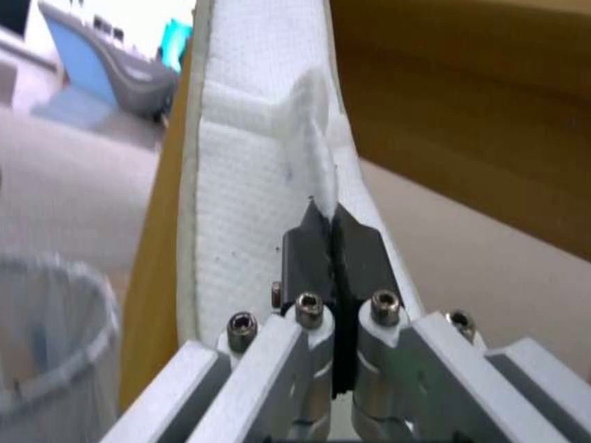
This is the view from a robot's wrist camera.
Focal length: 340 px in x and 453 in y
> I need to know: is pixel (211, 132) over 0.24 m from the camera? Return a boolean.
false
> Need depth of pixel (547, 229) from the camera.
0.53 m
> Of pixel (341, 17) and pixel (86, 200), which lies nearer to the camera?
pixel (341, 17)
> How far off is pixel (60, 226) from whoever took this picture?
1.44 m
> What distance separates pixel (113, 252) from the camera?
1.45 m
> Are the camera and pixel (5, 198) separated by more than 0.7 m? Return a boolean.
true
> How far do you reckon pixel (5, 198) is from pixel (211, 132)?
1.74 m
